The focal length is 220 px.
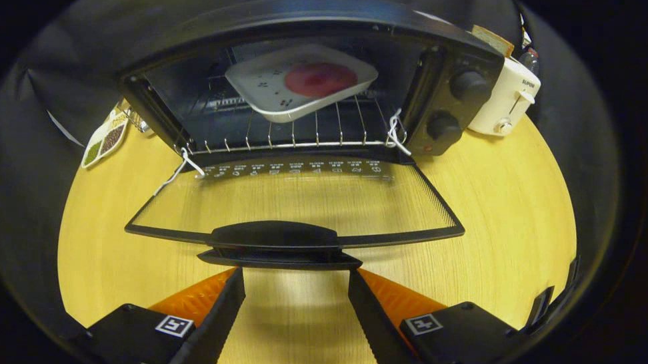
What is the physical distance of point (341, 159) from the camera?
231 mm

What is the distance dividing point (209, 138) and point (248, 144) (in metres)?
0.051

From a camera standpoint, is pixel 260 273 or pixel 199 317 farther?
pixel 260 273

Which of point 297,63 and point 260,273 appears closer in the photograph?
point 260,273

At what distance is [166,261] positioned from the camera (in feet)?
0.525

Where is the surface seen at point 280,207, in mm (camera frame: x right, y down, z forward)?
(-41, 28, 199)

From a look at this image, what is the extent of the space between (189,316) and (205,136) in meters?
0.218

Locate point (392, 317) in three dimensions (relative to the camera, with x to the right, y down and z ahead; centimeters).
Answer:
(3.6, 7.5, 7.9)

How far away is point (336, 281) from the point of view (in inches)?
6.42

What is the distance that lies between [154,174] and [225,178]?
0.127 meters

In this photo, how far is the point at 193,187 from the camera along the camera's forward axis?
8.21 inches

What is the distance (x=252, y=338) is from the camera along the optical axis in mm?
125

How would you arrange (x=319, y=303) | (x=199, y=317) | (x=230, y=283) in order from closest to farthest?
1. (x=199, y=317)
2. (x=230, y=283)
3. (x=319, y=303)

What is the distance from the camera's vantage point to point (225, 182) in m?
0.216

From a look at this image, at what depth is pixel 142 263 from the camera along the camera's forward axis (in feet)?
0.503

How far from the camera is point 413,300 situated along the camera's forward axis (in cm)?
9.4

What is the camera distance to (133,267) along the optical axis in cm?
14.9

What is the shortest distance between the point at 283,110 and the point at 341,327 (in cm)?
22.9

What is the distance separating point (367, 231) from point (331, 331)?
0.107m

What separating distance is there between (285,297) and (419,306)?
0.112 meters

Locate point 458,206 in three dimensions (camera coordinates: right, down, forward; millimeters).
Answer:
(152, 30, 204)

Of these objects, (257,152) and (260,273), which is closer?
(260,273)

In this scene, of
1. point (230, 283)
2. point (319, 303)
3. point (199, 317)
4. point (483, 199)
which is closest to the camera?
point (199, 317)
